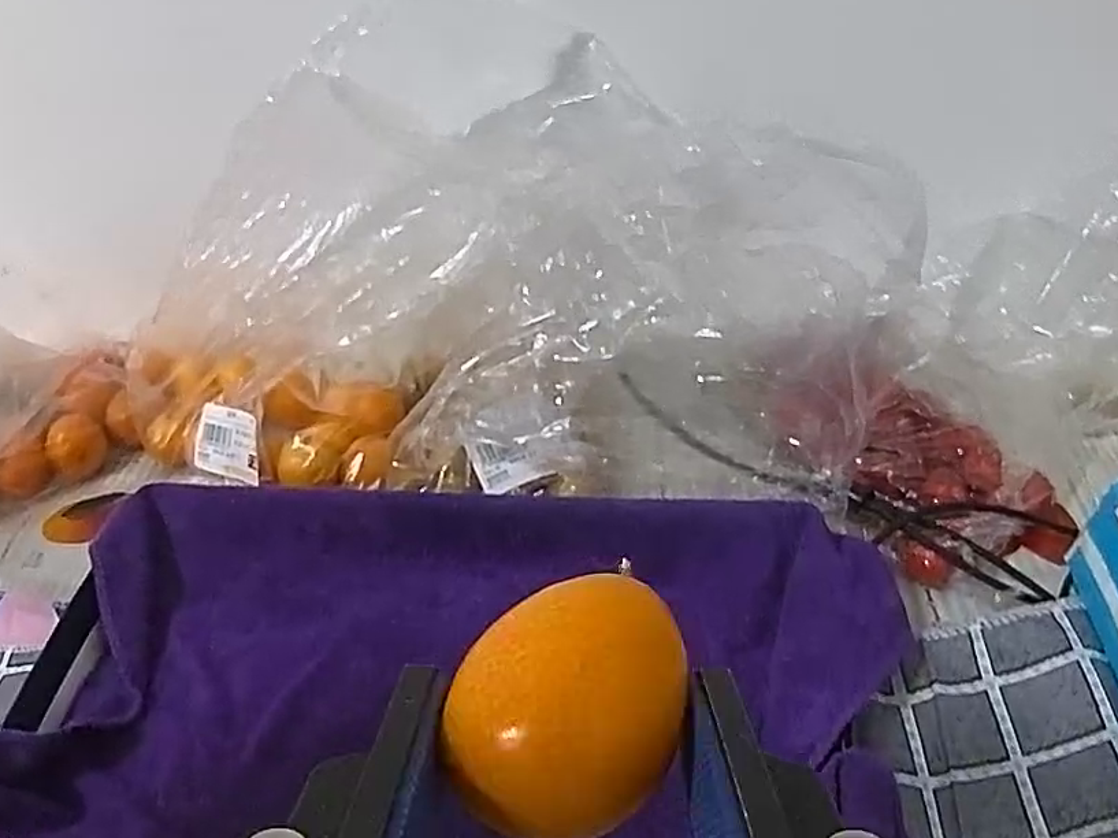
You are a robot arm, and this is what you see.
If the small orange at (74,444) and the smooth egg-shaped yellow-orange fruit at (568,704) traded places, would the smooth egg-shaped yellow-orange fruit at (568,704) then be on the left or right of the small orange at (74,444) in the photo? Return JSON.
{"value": "left"}
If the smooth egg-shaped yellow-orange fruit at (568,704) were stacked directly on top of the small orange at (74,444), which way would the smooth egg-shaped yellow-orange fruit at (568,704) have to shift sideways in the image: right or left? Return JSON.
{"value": "left"}
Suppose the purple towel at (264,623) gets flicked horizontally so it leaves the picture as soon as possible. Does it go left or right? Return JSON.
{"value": "left"}
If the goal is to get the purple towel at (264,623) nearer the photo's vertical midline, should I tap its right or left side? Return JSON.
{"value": "left"}
